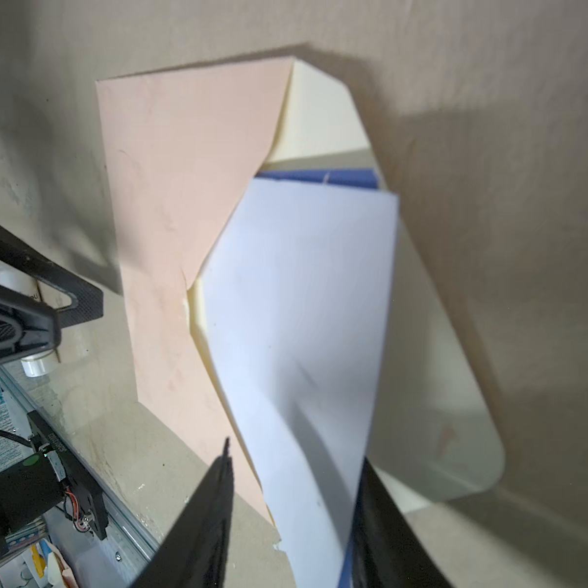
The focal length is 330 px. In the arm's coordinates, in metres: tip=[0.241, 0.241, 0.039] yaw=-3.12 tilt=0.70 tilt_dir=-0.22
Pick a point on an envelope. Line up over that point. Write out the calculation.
Envelope: at (199, 127)
Where the gripper would land: (317, 445)
Gap right in the picture ≈ -0.047 m
Gap up in the picture ≈ 0.091 m
Picture right, in the arm's axes = (cos(yaw), sin(yaw)) = (cos(-3.12), sin(-3.12)) = (-1.000, -0.022)
Picture up, in the arm's axes = (-sin(yaw), cos(yaw)) = (0.022, -1.000)
Move = gap right × picture right + gap up × picture up = -0.047 × (-1.000, -0.022) + 0.091 × (0.022, -1.000) = (0.049, -0.090) m
Target = tip + move = (0.241, 0.241) + (0.049, -0.090) = (0.290, 0.151) m
Length of the move = √(0.049² + (-0.090)²) = 0.102 m
Lined up already (within 0.02 m)? 0.102 ≥ 0.02, so no
